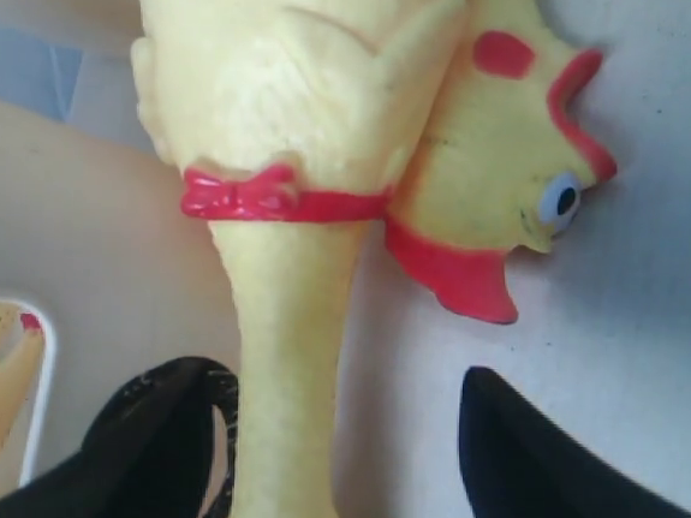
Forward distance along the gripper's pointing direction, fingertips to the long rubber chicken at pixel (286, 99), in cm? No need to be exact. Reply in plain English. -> Counting only the direction the gripper points, the long rubber chicken at pixel (286, 99) is ahead of the jaw tips by 3 cm.
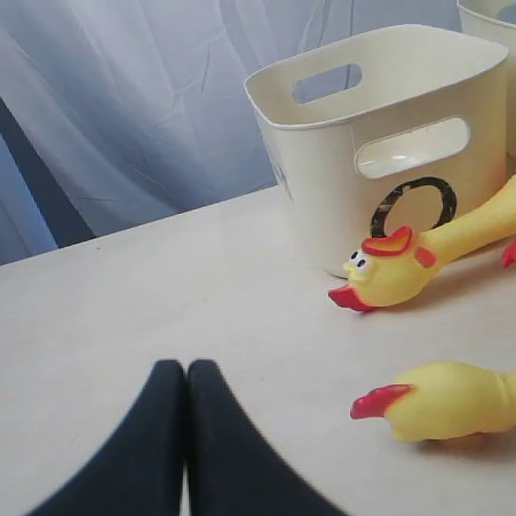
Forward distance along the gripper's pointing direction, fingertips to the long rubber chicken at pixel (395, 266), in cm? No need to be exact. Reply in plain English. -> Counting only the direction the gripper points, the long rubber chicken at pixel (395, 266) is ahead of the jaw tips by 27 cm.
